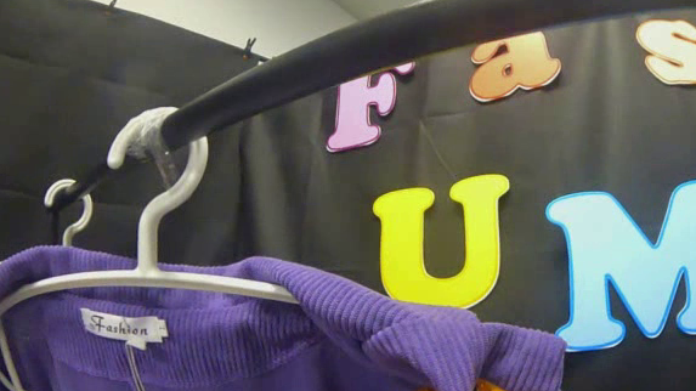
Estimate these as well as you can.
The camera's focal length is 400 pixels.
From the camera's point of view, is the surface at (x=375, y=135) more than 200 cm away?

nope

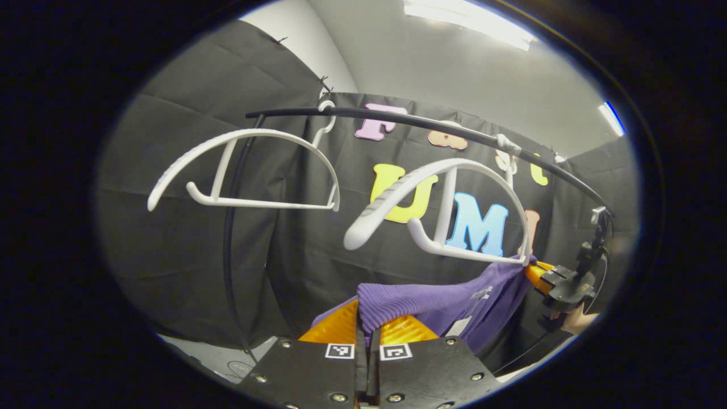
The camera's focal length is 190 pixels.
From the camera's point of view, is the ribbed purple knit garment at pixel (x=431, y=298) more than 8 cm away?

yep

